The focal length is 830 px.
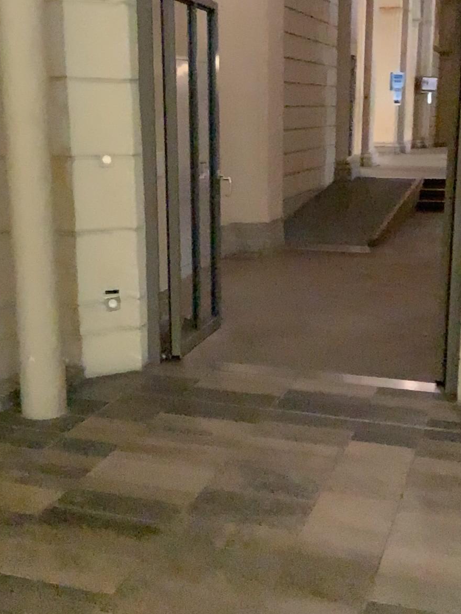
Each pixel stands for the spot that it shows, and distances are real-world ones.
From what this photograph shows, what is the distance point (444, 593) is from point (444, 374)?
1889 millimetres

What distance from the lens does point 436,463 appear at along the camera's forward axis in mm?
3518

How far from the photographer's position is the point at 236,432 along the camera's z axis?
3890mm

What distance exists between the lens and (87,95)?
437 cm

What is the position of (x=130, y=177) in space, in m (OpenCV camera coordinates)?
(-0.53, -0.69, 4.48)

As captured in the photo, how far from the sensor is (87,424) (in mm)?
4006

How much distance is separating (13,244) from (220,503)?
181 centimetres

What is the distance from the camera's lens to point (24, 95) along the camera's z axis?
12.3 ft

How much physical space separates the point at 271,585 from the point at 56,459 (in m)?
1.31

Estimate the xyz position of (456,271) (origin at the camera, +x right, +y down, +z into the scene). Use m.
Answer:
(1.16, -0.18, 4.25)

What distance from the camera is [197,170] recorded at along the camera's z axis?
4.94 meters

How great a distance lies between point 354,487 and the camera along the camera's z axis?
10.9ft

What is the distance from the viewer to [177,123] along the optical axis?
15.5 ft

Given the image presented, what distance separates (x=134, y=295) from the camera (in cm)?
460

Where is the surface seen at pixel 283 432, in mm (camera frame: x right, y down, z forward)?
(247, 584, 3888)
